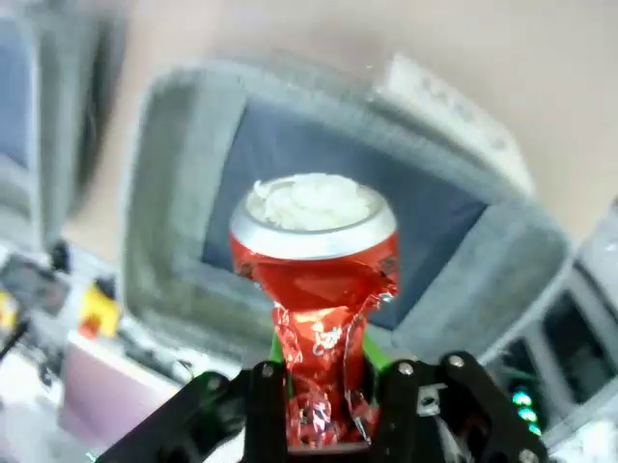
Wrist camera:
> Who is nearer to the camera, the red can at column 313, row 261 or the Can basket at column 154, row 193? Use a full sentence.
Looking at the red can at column 313, row 261 and the Can basket at column 154, row 193, what sits nearer the lens is the red can.
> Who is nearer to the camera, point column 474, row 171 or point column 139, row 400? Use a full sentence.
Looking at point column 474, row 171 and point column 139, row 400, what sits nearer the lens is point column 474, row 171.
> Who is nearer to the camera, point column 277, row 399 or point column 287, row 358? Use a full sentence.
Looking at point column 277, row 399 and point column 287, row 358, what sits nearer the lens is point column 277, row 399.
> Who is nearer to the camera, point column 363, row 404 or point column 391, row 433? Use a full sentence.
Looking at point column 363, row 404 and point column 391, row 433, what sits nearer the lens is point column 391, row 433.
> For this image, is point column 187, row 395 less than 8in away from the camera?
Yes
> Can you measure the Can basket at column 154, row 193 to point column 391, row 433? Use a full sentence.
The straight-line distance between the Can basket at column 154, row 193 and point column 391, row 433 is 9.2in.
